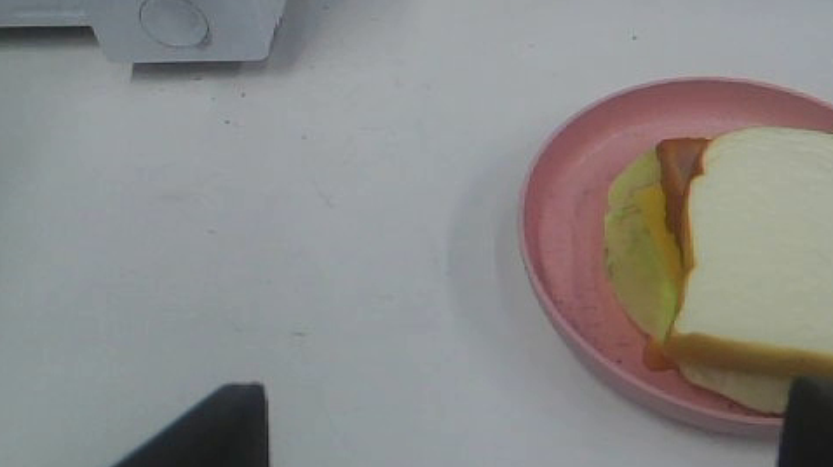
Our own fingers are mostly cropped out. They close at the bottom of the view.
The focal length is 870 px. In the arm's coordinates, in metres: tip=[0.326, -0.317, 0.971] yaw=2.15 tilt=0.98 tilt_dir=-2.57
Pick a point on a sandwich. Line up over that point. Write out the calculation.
Sandwich: pixel (804, 258)
Going straight down, the gripper lands: below the picture
Gap right in the picture ≈ 0.128 m
Gap up in the picture ≈ 0.157 m
Picture right, in the arm's axes = (cos(yaw), sin(yaw)) = (cos(2.15), sin(2.15)) = (-0.547, 0.837)
Picture up, in the arm's axes = (-sin(yaw), cos(yaw)) = (-0.837, -0.547)
Move = gap right · picture right + gap up · picture up = 0.128 · (-0.547, 0.837) + 0.157 · (-0.837, -0.547) = (-0.201, 0.021) m
New position = tip + move = (0.326, -0.317) + (-0.201, 0.021) = (0.125, -0.296) m
Length of the move = √((-0.201)² + 0.021²) = 0.202 m
Lined up before the move (within 0.02 m)? 0.202 ≥ 0.02, so no
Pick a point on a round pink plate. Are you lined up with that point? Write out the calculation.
Round pink plate: pixel (568, 208)
Going straight down, the gripper lands: below the picture
Gap right in the picture ≈ 0.033 m
Gap up in the picture ≈ 0.219 m
Picture right, in the arm's axes = (cos(yaw), sin(yaw)) = (cos(2.15), sin(2.15)) = (-0.547, 0.837)
Picture up, in the arm's axes = (-sin(yaw), cos(yaw)) = (-0.837, -0.547)
Move = gap right · picture right + gap up · picture up = 0.033 · (-0.547, 0.837) + 0.219 · (-0.837, -0.547) = (-0.201, -0.092) m
New position = tip + move = (0.326, -0.317) + (-0.201, -0.092) = (0.125, -0.409) m
Length of the move = √((-0.201)² + (-0.092)²) = 0.221 m
Lined up (within 0.02 m)? 0.221 ≥ 0.02, so no
